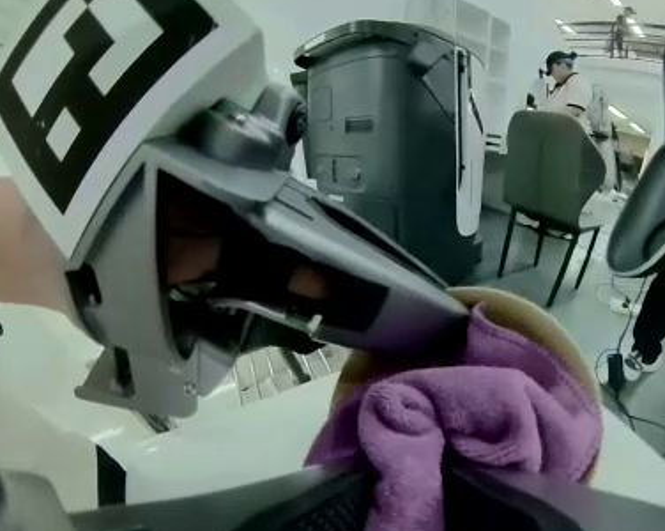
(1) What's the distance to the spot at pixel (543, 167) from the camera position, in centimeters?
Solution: 76.3 cm or so.
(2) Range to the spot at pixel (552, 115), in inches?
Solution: Approximately 26.0 in.
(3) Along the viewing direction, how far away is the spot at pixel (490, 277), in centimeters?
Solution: Somewhere near 118.2 cm.
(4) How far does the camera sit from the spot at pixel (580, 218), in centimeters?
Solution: Roughly 73.4 cm.
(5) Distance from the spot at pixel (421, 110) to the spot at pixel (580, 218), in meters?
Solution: Estimated: 0.700 m.
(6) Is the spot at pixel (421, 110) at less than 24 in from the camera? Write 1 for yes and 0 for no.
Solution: 0
